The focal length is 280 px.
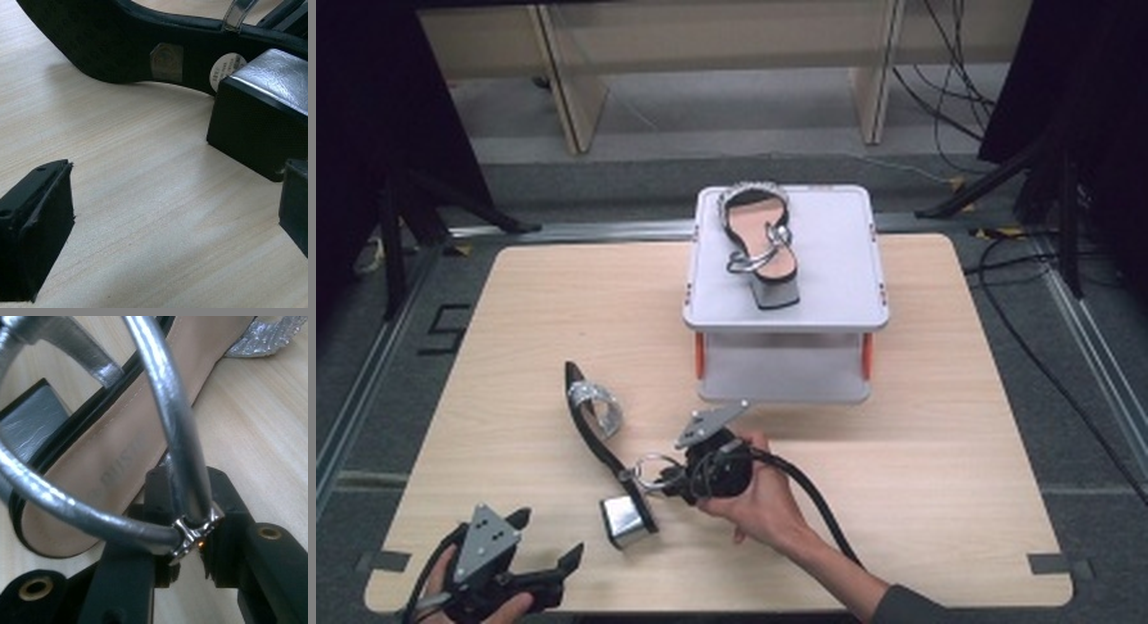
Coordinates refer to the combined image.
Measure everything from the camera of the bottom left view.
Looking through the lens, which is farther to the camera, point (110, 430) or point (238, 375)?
point (238, 375)

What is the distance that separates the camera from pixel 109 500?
0.099 meters

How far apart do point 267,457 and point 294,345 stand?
81mm

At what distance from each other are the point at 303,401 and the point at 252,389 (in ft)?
0.089

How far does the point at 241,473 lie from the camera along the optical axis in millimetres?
130

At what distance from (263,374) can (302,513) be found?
84 mm

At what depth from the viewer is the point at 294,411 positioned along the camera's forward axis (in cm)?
14.0

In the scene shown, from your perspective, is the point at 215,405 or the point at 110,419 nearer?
the point at 110,419

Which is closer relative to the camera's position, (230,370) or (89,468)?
(89,468)

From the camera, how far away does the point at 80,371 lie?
0.202 meters

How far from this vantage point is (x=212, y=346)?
0.515ft

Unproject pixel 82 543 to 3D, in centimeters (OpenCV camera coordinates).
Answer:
(-2.5, 2.6, 9.9)

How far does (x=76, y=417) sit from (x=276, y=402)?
108 millimetres

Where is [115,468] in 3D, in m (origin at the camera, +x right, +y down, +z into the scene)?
(-0.013, -0.001, 0.096)

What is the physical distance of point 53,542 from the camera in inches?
3.49

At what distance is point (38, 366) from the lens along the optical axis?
21.8 centimetres

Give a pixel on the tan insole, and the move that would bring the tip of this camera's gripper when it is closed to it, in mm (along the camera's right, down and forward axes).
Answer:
[117, 464], offset (-23, -8, -16)

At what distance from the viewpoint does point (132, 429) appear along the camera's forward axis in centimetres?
11.5
